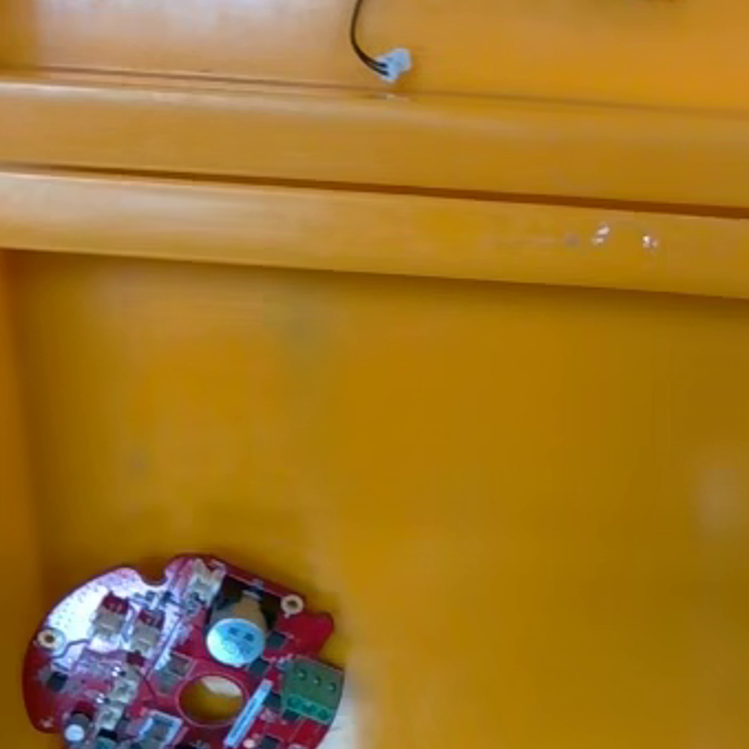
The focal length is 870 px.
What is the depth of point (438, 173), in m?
0.16
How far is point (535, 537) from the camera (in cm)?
25.7
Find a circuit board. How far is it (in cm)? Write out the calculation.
Pixel: (180, 692)
Endpoints: (61, 744), (318, 612)
Apparent span = √((318 − 61)² + (744 − 612)²) = 289 px
Actual span ≈ 8.9 cm
Distance = focal length × actual span ÷ apparent span = 870 × 8.9 ÷ 289 = 26.8 cm
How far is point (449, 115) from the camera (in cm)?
15.9
